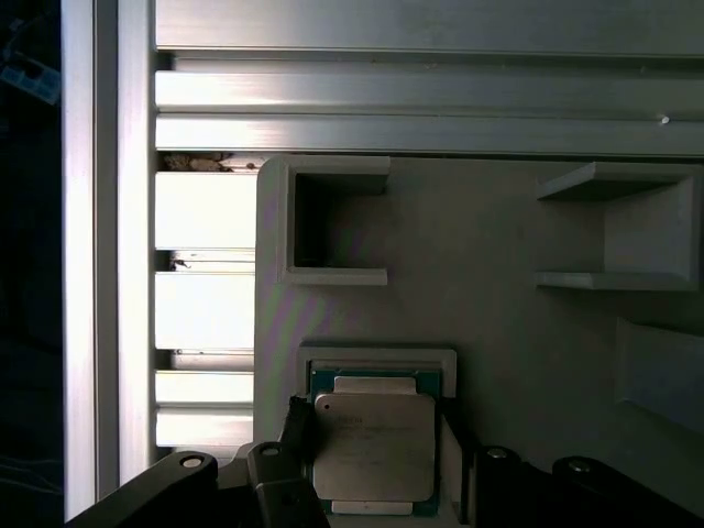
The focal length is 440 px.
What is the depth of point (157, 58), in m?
0.17
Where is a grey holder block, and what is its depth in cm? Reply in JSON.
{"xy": [653, 208], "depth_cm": 14.1}
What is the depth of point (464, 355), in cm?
16.8
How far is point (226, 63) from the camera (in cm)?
17.5
